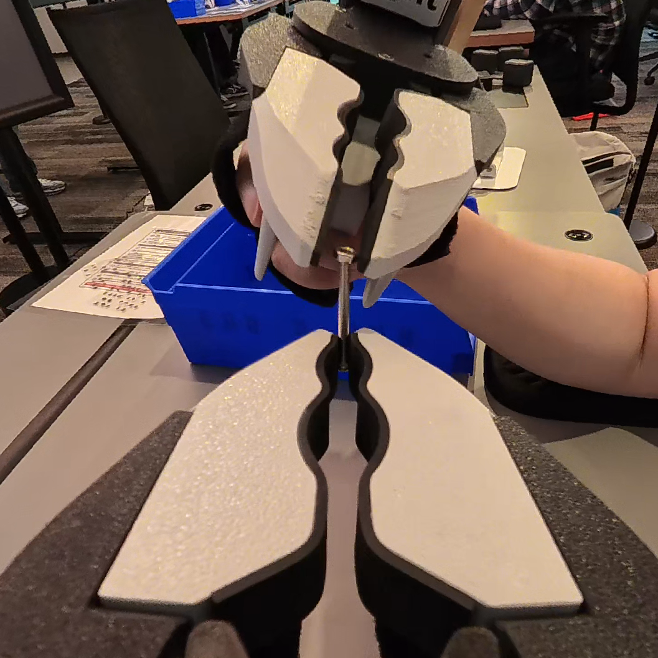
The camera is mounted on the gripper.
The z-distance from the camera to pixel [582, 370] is 0.355 m.
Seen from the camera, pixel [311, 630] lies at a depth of 0.290 m.
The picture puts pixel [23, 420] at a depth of 0.476 m.
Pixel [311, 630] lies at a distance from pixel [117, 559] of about 0.270 m.
